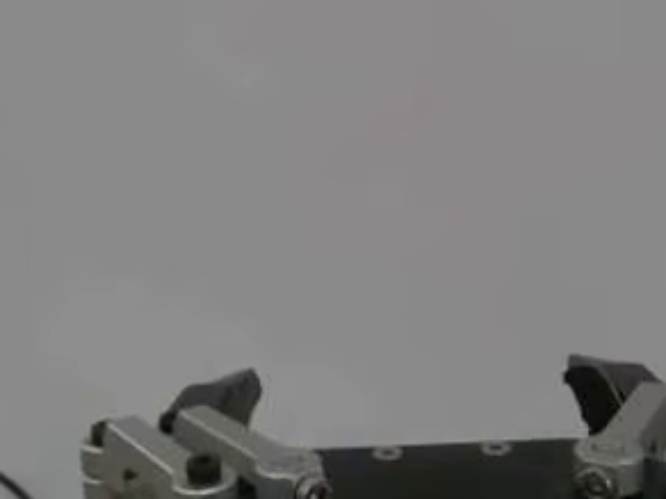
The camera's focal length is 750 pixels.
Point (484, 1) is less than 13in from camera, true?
no
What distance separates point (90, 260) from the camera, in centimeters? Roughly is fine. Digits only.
59
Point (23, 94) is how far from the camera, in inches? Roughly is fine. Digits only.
23
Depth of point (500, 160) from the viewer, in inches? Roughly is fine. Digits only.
18
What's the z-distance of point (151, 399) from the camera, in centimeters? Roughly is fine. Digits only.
59
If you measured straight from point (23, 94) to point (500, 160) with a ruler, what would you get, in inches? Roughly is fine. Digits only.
15
